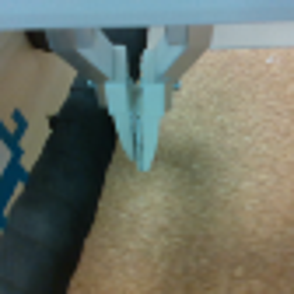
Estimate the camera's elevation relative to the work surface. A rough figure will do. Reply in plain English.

The lens's height over the work surface is 28 cm.

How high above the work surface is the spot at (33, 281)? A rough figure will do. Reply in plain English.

Relative to the work surface, the height of the spot at (33, 281) is 4 cm.

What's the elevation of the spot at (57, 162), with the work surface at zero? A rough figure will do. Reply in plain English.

Measured up from the work surface, the spot at (57, 162) is at 5 cm.

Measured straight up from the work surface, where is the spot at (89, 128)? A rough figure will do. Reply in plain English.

Relative to the work surface, the height of the spot at (89, 128) is 5 cm.

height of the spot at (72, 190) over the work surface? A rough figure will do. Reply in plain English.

The spot at (72, 190) is 4 cm above the work surface.

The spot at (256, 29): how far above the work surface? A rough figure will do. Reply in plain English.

Relative to the work surface, the height of the spot at (256, 29) is 2 cm.

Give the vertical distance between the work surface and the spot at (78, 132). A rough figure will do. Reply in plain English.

The spot at (78, 132) is 5 cm above the work surface.

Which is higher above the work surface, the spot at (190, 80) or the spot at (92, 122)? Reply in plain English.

Of the spot at (190, 80) and the spot at (92, 122), the spot at (92, 122) is higher.

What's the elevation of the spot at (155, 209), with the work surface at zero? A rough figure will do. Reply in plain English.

The spot at (155, 209) is 0 cm above the work surface.

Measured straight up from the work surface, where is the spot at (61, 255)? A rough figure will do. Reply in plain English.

The spot at (61, 255) is 3 cm above the work surface.

